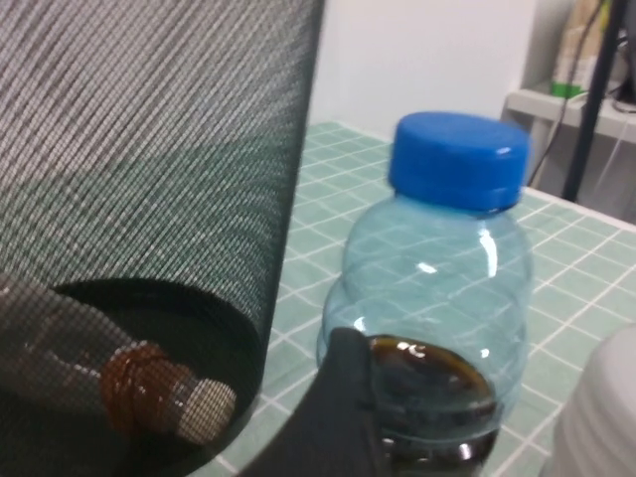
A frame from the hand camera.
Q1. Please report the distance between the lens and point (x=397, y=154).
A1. about 17.9 cm

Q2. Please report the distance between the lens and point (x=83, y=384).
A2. about 30.8 cm

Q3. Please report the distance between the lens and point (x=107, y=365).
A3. about 30.7 cm

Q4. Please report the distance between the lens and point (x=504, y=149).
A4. about 16.6 cm

